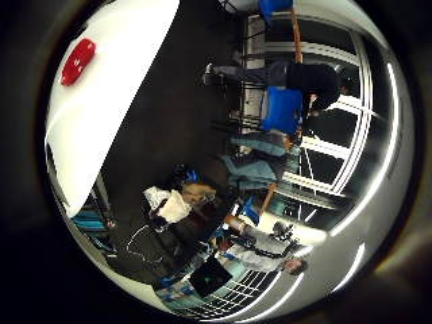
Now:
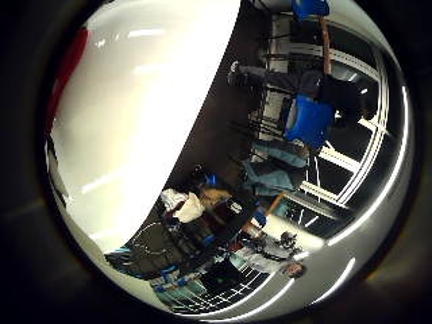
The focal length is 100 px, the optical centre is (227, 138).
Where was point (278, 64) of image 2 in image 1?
[255, 63]
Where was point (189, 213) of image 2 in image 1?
[174, 212]
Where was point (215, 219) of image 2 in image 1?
[202, 218]
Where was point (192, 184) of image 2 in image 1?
[175, 182]
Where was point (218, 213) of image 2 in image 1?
[206, 213]
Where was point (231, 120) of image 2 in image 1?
[211, 120]
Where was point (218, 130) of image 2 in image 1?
[197, 129]
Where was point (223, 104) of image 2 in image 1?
[200, 104]
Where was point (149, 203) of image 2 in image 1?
[107, 144]
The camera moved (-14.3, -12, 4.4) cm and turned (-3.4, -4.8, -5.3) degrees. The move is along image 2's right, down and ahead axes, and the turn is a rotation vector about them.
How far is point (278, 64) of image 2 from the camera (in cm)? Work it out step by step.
Same point in image 1: (255, 63)
Lens distortion: too large to triangulate
Estimated depth ≈ 159.7 cm
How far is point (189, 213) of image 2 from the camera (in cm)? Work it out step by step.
Same point in image 1: (174, 212)
Lens distortion: too large to triangulate
Estimated depth ≈ 85.0 cm
